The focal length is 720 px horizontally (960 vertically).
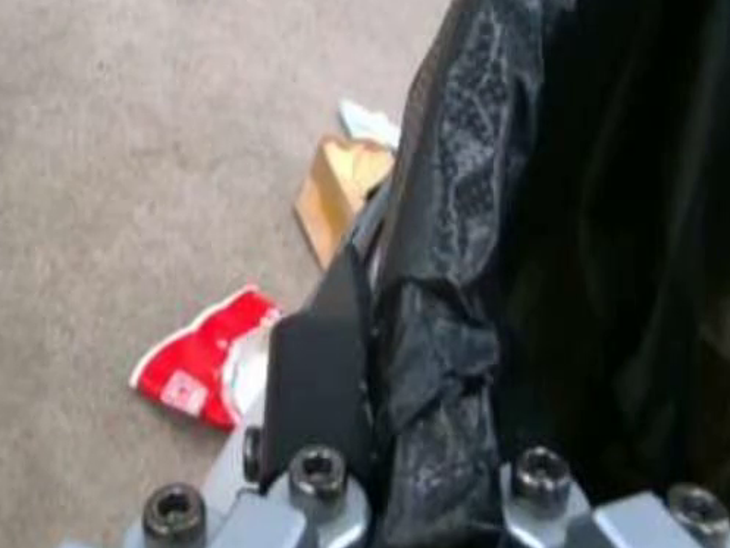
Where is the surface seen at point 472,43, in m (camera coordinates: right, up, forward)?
(0.019, 0.031, 0.131)

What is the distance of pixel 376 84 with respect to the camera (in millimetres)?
1168

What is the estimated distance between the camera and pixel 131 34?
38.28 inches

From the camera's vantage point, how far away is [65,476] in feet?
1.738

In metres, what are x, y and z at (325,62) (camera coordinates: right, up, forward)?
(-0.065, 0.252, 1.144)

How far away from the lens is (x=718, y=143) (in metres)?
0.179

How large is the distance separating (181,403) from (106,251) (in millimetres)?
178

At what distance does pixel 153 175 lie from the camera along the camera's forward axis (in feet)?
2.621

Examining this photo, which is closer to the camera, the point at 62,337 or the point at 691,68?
the point at 691,68

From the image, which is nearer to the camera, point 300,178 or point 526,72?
point 526,72

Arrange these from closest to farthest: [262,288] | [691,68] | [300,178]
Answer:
[691,68], [262,288], [300,178]

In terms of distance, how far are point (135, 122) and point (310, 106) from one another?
0.276 meters

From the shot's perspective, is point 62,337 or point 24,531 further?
point 62,337

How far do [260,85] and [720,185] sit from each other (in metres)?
0.882

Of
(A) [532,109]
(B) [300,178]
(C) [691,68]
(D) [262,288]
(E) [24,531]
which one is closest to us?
(A) [532,109]

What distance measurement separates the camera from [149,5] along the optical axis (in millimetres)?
1039

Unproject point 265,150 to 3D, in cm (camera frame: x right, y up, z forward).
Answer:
(-12.9, 11.9, 91.7)

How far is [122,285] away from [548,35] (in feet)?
1.976

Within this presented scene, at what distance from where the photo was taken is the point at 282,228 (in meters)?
0.830

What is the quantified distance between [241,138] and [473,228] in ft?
2.715

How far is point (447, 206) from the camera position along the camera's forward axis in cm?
11.9

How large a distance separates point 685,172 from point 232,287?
23.50 inches

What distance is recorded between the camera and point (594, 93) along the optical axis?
0.538 ft
